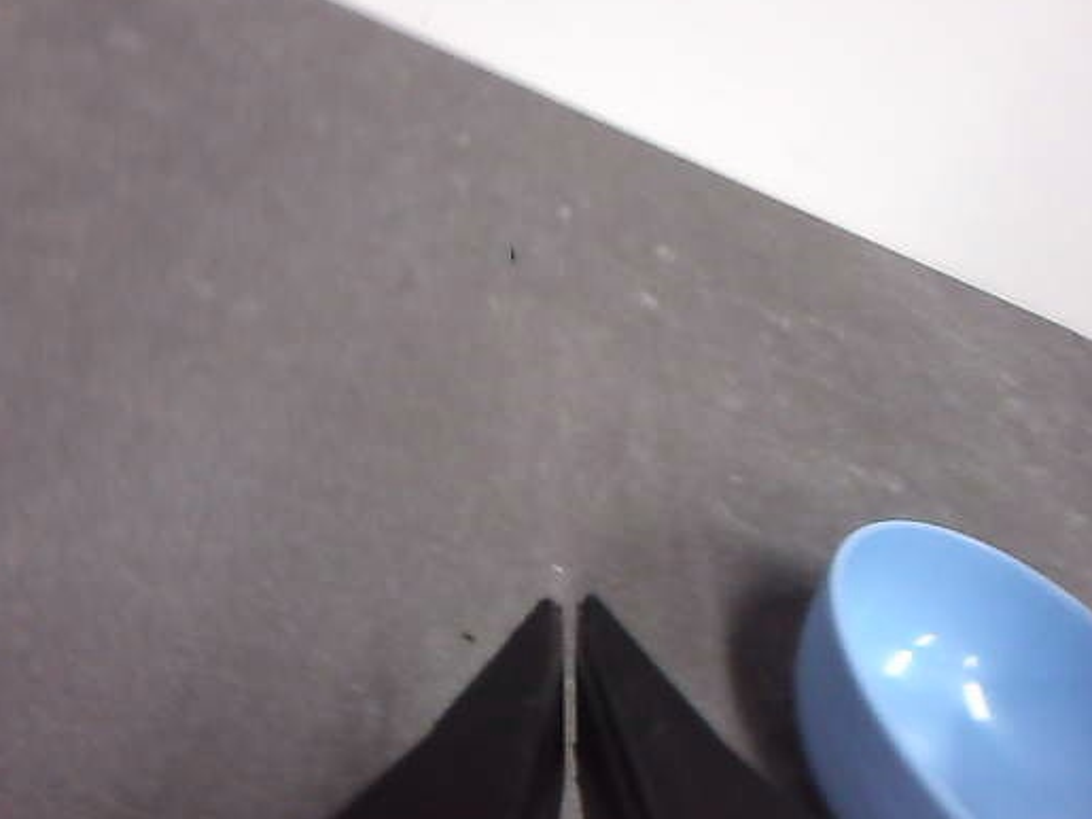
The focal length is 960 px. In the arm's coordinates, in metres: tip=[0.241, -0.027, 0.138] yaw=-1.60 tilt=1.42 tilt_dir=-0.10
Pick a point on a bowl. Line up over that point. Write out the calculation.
Bowl: at (995, 745)
Going straight down, the gripper lands: below the picture
Error right in the picture ≈ 0.196 m
Error up in the picture ≈ 0.125 m
Picture right, in the arm's axes = (cos(yaw), sin(yaw)) = (cos(-1.60), sin(-1.60)) = (-0.029, -1.000)
Picture up, in the arm's axes = (-sin(yaw), cos(yaw)) = (1.000, -0.029)
Move = error right · picture right + error up · picture up = 0.196 · (-0.029, -1.000) + 0.125 · (1.000, -0.029) = (0.119, -0.200) m
Target = tip + move = (0.241, -0.027) + (0.119, -0.200) = (0.360, -0.227) m
Length of the move = √(0.119² + (-0.200)²) = 0.233 m
Lined up before the move (within 0.02 m)? 0.233 ≥ 0.02, so no
